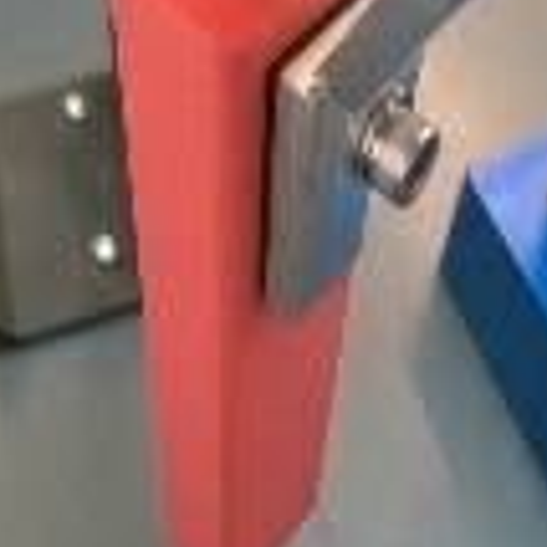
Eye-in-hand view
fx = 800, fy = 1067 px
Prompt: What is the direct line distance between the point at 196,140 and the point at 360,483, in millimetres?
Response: 220 mm

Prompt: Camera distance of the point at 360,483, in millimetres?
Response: 329 mm

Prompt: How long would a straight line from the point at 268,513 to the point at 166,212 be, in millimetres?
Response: 93 mm

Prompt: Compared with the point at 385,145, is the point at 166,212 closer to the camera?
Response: No

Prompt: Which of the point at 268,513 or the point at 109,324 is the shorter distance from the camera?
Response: The point at 268,513

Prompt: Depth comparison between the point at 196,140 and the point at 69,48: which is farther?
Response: The point at 69,48

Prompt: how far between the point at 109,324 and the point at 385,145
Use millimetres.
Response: 255 mm

